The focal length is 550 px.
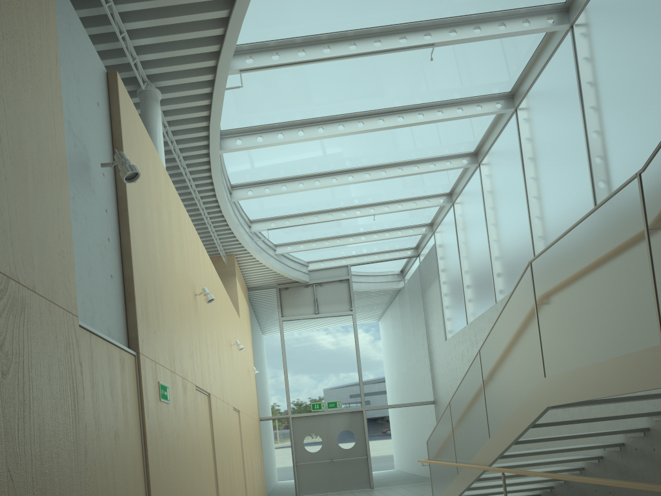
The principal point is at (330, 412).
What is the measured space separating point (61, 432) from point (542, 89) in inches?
305

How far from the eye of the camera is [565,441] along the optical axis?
7.61m

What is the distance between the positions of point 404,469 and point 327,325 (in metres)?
4.38

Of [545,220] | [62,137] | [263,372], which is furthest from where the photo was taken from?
[263,372]

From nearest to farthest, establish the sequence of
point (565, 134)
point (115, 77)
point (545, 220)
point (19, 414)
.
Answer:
point (19, 414), point (115, 77), point (565, 134), point (545, 220)

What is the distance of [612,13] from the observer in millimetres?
5747

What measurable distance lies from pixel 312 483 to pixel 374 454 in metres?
1.81

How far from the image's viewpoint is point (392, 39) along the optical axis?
21.0 feet

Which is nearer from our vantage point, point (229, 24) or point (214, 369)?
point (229, 24)

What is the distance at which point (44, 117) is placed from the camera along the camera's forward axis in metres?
2.61

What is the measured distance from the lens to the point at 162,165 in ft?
17.2

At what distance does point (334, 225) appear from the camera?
40.6 feet

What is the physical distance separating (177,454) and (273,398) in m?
9.92

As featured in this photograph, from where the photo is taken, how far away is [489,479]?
23.3ft

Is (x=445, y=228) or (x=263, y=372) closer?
(x=445, y=228)

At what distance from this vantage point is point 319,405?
14.6 m

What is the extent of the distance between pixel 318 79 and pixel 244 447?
19.4 ft

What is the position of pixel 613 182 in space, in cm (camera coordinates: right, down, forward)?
(310, -252, 601)

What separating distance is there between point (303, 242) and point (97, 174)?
32.7 ft

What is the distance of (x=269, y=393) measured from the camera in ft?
47.9

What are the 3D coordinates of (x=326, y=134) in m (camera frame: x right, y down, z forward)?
(-0.05, -4.06, 8.03)

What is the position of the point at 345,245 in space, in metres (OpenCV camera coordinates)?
(0.37, -4.23, 13.94)

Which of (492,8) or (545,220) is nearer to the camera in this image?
(492,8)
